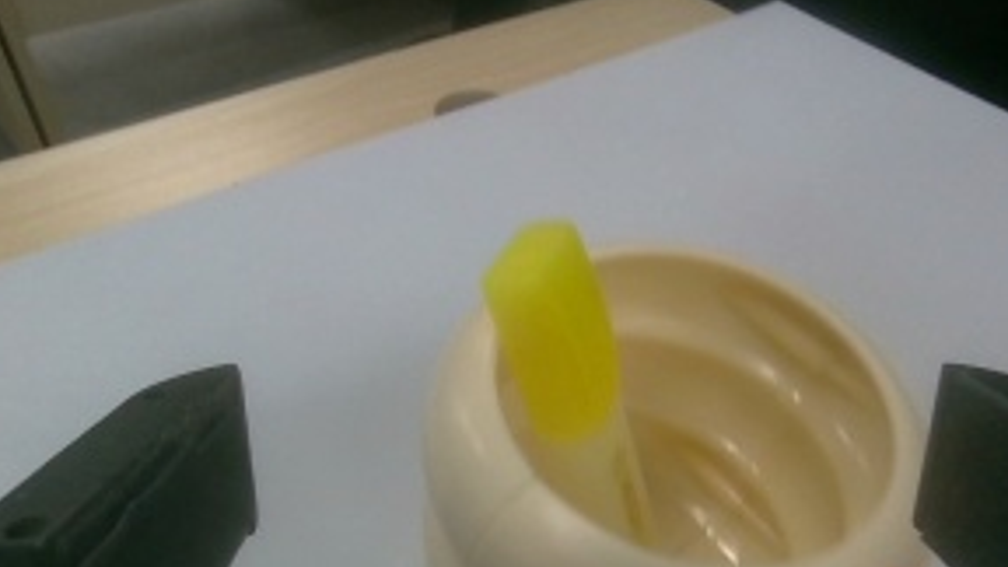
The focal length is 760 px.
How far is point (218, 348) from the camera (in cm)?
26.9
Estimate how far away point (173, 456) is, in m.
0.074
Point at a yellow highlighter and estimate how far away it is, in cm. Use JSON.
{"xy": [547, 302], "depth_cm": 13.8}
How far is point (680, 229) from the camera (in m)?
0.342
